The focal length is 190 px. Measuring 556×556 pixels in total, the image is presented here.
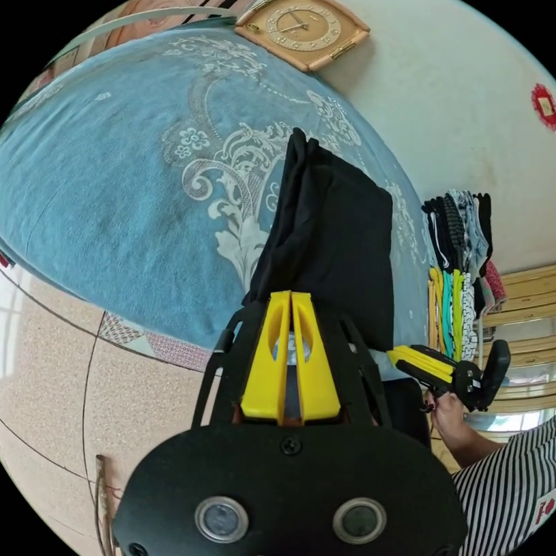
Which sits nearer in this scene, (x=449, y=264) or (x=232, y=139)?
(x=232, y=139)

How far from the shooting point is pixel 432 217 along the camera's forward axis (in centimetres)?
104.2

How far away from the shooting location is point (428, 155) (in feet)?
2.85

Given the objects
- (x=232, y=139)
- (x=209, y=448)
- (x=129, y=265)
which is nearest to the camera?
(x=209, y=448)

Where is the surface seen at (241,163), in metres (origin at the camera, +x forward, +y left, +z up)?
(0.289, 0.063, 0.192)

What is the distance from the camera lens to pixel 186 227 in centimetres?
21.7

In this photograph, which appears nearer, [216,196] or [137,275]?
[137,275]

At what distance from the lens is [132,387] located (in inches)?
23.40

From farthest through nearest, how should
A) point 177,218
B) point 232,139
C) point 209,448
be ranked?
1. point 232,139
2. point 177,218
3. point 209,448

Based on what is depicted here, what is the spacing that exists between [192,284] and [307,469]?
0.21 metres

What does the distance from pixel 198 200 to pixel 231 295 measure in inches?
5.31

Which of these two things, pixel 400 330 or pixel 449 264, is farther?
pixel 449 264

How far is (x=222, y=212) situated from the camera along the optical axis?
25.1 centimetres

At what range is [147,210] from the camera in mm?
190

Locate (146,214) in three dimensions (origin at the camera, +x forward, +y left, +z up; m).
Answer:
(0.189, 0.153, 0.077)

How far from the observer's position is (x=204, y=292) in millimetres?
214

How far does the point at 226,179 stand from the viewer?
266 mm

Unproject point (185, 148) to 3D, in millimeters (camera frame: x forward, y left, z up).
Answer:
(234, 139, 196)

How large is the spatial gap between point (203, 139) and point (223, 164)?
0.06 meters

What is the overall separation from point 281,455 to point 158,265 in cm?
21.0

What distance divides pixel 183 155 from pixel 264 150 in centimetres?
16.0

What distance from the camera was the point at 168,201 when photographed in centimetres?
20.7

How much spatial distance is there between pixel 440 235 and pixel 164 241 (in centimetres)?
141.2
